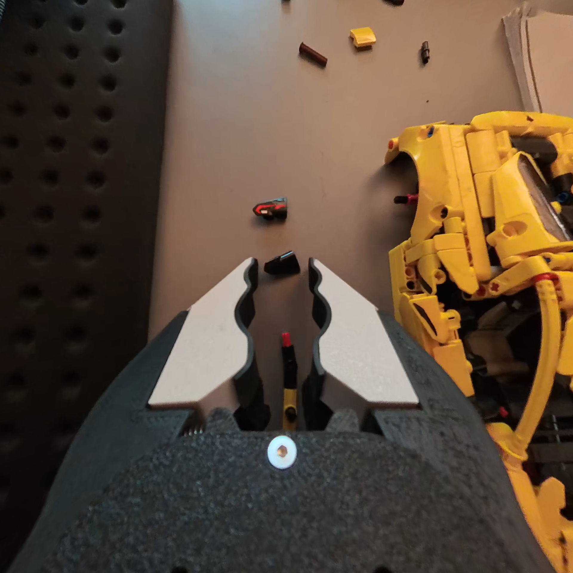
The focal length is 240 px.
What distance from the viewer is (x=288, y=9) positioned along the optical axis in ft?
0.644

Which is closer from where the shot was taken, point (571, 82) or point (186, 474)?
point (186, 474)

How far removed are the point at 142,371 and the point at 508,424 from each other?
0.153m

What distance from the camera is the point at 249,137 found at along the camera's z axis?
0.172m

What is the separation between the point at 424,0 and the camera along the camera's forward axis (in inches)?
8.28

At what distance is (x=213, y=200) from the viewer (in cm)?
16.1

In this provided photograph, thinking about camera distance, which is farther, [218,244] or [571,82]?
[571,82]

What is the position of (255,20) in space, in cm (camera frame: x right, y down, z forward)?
(-2.5, -21.2, 19.1)

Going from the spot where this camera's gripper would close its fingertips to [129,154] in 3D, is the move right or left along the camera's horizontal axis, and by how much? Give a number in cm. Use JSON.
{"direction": "left", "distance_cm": 9.3}

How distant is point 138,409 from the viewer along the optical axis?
0.201ft

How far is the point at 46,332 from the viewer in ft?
0.392

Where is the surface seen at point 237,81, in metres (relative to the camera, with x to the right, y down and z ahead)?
(-0.037, -0.153, 0.180)

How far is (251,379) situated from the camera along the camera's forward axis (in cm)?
7.5

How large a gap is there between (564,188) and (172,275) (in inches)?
8.70

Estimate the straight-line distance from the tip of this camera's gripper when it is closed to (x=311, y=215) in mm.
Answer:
40

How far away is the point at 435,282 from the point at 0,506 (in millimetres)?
223

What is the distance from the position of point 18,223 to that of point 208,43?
182mm

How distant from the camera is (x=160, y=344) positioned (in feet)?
0.260

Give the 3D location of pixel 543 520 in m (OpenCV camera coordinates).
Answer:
(0.105, 0.096, 0.099)

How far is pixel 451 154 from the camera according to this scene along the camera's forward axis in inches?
4.97

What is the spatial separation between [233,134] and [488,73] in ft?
0.719

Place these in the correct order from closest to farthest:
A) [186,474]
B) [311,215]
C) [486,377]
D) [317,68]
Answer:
[186,474] → [486,377] → [311,215] → [317,68]

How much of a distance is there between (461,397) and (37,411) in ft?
0.568

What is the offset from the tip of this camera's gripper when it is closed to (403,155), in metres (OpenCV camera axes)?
(0.086, -0.080, 0.022)

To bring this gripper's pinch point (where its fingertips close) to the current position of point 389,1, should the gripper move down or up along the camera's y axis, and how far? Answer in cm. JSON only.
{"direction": "up", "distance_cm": 23.0}

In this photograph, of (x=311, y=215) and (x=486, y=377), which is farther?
(x=311, y=215)

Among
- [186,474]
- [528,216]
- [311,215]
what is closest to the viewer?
[186,474]
